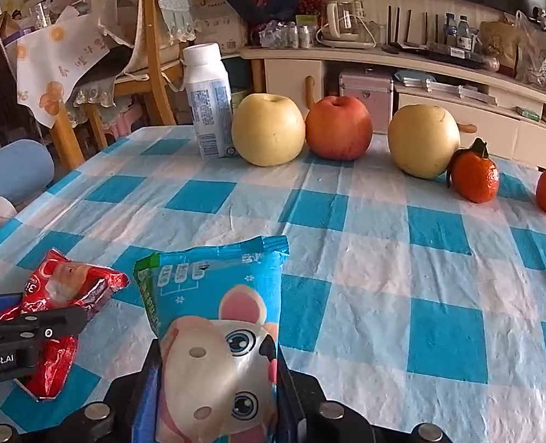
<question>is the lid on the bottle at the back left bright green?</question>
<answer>no, the bottle's lid is white.</answer>
<question>Along the viewing direction, how far away is the point at x=208, y=100? Use cm.</question>
<answer>I'd say 34.3 centimeters.</answer>
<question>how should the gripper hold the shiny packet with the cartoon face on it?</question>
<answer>gently, without squeezing hard</answer>
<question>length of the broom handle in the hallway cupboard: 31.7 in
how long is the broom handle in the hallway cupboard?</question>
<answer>31.7 in</answer>
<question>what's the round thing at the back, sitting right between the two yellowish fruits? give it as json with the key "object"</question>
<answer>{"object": "red apple"}</answer>
